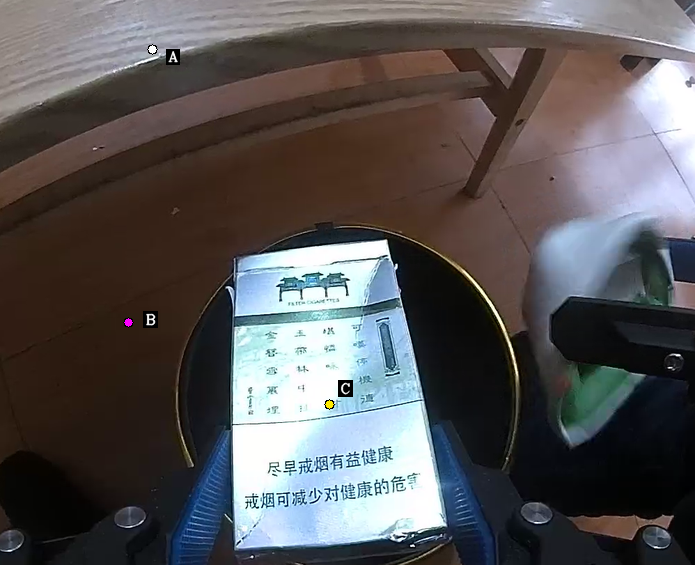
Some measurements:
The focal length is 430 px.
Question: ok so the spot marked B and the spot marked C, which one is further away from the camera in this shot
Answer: The spot marked B is deeper.

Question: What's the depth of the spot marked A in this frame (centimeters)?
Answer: 10.2 cm, roughly.

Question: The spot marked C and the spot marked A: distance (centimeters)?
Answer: It comes to 11.6 cm.

